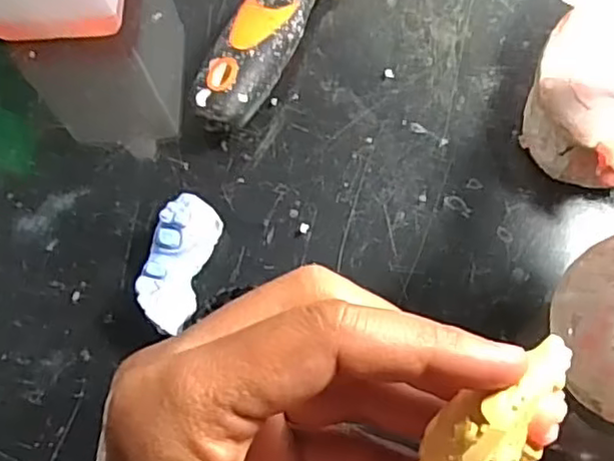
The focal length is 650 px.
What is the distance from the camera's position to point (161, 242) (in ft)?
0.933

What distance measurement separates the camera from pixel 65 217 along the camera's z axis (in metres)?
0.316

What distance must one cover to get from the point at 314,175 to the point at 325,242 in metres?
0.035

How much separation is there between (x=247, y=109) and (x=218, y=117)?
0.61 inches

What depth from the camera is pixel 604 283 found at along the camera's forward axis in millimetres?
217

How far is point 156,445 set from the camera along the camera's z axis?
0.135 m

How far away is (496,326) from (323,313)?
6.12 inches

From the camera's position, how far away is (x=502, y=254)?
28.7 cm

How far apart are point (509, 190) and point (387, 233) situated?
61mm

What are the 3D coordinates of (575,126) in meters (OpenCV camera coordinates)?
(0.113, -0.042, 0.268)

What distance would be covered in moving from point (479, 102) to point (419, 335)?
0.681ft

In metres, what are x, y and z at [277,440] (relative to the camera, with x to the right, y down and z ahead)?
(-0.007, 0.059, 0.176)

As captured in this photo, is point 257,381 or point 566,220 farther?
point 566,220

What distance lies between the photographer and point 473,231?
0.293 metres

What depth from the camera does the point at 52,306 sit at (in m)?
0.299

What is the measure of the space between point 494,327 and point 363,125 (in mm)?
117

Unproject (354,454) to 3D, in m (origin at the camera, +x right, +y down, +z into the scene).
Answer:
(0.014, 0.065, 0.180)

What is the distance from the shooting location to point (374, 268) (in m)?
0.290

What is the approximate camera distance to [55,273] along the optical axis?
30.6 centimetres

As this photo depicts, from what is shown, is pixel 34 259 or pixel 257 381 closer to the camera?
pixel 257 381
